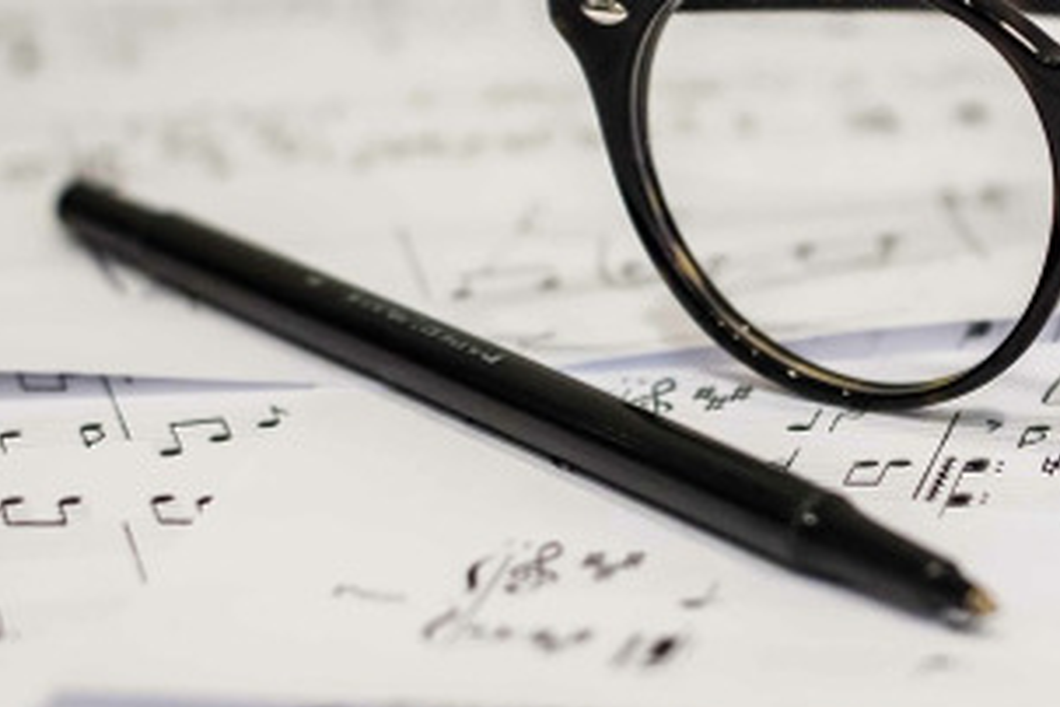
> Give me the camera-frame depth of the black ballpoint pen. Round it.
39 centimetres
